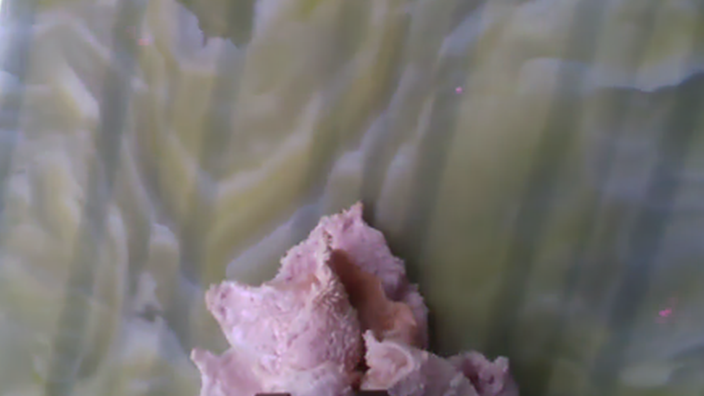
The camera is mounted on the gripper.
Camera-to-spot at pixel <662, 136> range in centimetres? 25.6
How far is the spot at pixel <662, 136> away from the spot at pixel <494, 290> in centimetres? 7.9
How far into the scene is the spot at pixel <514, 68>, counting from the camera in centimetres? 25.7
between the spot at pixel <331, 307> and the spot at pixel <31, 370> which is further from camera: spot at pixel <31, 370>
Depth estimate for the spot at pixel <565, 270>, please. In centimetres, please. 26.5
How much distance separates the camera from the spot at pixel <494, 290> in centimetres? 26.8
